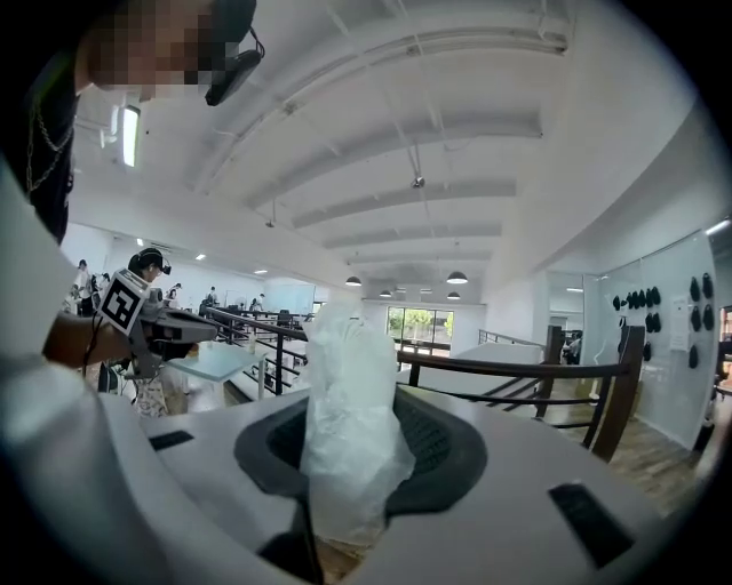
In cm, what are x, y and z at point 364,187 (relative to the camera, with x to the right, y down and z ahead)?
(-5.2, -209.8, 311.4)

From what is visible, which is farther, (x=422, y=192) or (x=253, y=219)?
(x=253, y=219)

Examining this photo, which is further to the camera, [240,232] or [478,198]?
[240,232]

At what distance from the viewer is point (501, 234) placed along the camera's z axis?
362.7 centimetres

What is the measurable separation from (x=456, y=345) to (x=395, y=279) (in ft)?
12.066

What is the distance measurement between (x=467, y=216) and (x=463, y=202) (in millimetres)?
601

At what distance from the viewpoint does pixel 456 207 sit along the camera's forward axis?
10.807ft

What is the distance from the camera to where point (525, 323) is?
104.06 inches

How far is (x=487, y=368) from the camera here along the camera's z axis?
0.840 metres

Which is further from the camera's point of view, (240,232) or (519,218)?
(240,232)

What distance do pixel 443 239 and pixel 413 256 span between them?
1298 millimetres

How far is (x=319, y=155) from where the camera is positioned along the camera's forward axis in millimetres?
2269

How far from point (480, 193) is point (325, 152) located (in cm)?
282.5

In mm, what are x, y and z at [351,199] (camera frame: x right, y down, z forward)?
(-335, -2082, 3529)

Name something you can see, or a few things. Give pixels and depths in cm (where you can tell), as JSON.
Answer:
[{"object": "black railing", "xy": [515, 368], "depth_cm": 77.8}, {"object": "tissue", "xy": [348, 389]}]

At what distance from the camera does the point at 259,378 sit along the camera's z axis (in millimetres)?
1455

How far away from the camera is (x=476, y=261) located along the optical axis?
5056 millimetres

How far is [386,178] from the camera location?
9.242 ft
